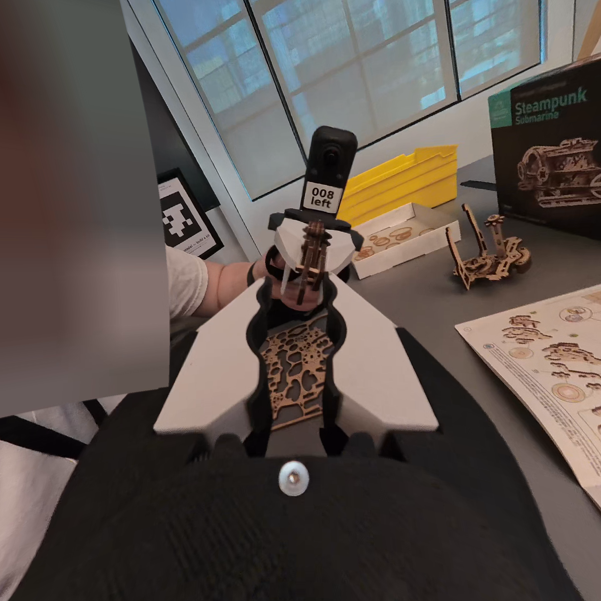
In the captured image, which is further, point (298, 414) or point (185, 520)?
point (298, 414)

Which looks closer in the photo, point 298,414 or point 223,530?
point 223,530

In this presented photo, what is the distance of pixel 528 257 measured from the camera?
270 millimetres

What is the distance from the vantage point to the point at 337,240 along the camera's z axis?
0.211 meters

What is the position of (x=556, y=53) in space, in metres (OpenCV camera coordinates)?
(2.242, -2.171, 2.268)

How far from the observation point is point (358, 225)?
570 mm

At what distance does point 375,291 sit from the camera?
392mm

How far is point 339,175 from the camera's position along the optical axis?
0.872 feet

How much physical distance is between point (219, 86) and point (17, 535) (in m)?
3.209

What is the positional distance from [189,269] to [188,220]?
59.7 cm

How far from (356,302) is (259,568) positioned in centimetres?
8.5

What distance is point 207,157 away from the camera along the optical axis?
103.38 inches

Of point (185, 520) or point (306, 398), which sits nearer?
point (185, 520)

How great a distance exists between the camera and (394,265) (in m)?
0.426

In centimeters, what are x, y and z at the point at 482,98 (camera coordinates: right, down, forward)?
(170.2, -189.7, 241.8)

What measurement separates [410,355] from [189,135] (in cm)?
315.0

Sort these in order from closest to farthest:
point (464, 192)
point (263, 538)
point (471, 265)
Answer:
point (263, 538) < point (471, 265) < point (464, 192)

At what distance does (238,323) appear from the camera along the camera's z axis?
97 millimetres

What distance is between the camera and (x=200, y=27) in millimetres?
2237

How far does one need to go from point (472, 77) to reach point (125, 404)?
355.4cm

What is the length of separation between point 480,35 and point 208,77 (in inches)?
96.99

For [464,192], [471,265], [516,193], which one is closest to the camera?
[471,265]

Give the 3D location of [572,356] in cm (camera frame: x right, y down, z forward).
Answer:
(19.8, 4.0, 19.1)
